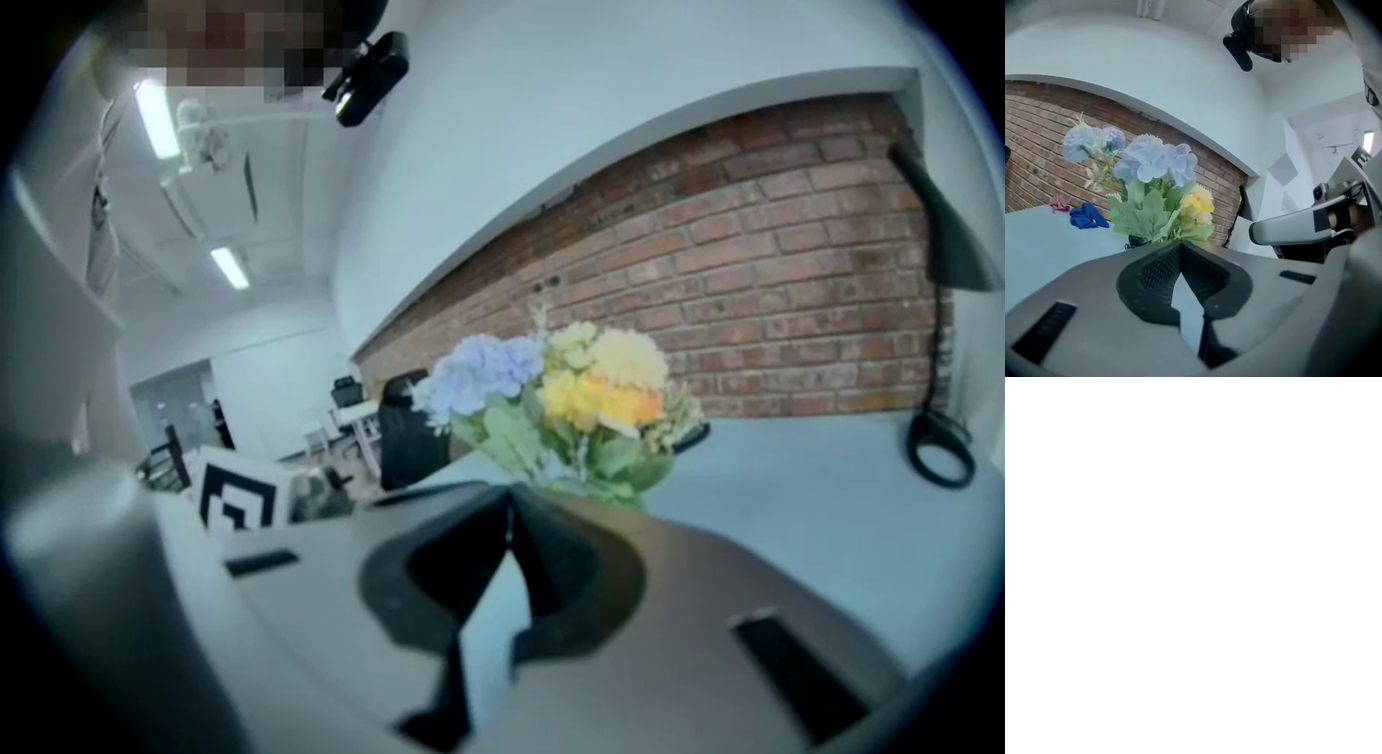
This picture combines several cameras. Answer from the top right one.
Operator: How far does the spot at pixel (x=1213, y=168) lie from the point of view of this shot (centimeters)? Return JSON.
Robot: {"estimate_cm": 83.3}
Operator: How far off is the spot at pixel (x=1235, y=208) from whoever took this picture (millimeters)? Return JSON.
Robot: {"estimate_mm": 955}
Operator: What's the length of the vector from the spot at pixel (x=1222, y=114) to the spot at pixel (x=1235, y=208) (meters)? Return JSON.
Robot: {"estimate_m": 0.764}
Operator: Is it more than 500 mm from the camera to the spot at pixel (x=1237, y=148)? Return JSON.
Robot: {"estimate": true}
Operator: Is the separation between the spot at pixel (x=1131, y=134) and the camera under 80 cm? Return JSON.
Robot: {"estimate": true}
